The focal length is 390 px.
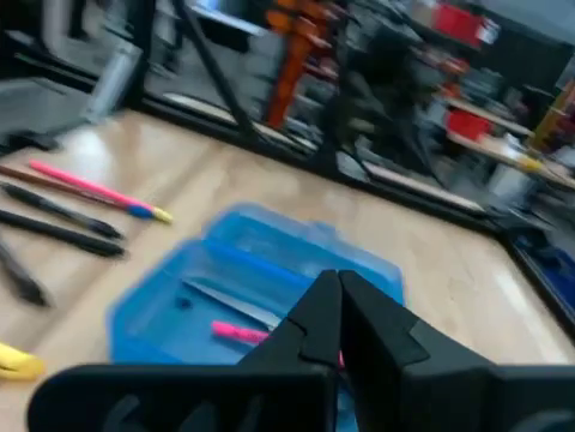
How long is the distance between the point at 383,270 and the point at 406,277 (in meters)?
0.05

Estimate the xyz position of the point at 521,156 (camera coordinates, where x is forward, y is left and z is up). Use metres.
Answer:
(2.086, -1.287, 0.325)

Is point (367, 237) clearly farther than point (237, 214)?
Yes

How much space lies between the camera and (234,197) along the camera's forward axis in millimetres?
529

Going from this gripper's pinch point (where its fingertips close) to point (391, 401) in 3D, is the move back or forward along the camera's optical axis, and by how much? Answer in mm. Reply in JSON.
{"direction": "back", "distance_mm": 48}

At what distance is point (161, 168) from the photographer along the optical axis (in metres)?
0.54

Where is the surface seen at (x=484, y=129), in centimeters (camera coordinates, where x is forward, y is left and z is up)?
(211.3, -109.2, 48.1)

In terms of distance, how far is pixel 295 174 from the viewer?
67.3 cm

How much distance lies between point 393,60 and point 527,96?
12.061 feet

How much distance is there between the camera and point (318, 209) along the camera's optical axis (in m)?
0.58

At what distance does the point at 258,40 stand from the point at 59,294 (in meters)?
2.35

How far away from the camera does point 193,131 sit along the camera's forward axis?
690 mm

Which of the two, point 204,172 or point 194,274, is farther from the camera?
point 204,172

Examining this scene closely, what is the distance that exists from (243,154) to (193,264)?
0.35 metres

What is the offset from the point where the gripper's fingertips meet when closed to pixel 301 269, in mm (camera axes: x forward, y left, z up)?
(324, -2, -40)

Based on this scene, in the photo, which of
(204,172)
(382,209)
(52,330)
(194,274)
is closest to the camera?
(52,330)

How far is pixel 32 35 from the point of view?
0.70 meters

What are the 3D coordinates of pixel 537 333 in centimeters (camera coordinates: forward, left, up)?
(47.2, -31.2, -14.6)

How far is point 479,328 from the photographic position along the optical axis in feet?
1.46

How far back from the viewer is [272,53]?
2349mm

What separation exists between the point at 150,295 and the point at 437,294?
13.45 inches

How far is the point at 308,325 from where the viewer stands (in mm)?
71

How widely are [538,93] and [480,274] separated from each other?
142.77 inches

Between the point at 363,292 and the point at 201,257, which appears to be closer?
the point at 363,292

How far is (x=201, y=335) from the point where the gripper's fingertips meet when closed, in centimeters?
23.1

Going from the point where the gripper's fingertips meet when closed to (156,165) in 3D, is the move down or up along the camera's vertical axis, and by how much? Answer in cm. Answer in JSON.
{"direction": "up", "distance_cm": 8.9}

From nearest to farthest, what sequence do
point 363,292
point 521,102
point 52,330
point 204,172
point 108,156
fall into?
point 363,292, point 52,330, point 108,156, point 204,172, point 521,102
